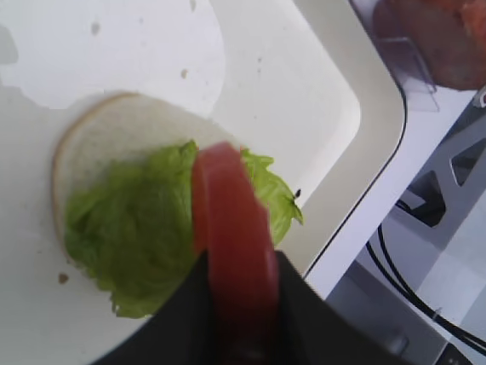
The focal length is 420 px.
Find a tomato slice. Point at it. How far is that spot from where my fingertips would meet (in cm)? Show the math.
Where the fingertips would meet: pixel (244, 281), depth ≈ 12.1 cm
Tomato slice: pixel (229, 217), depth ≈ 9.9 cm
Ahead = object depth − fingertip depth = 9.9 − 12.1 = -2.2 cm
Right of the fingertips ≈ -0.4 cm
Down from the fingertips ≈ -2.0 cm
Distance = √(ahead² + right² + down²) = √((-2.2)² + (-0.4)² + (-2.0)²) = 3.0 cm
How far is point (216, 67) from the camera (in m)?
0.191
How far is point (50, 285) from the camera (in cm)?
17.8
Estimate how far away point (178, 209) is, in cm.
17.4
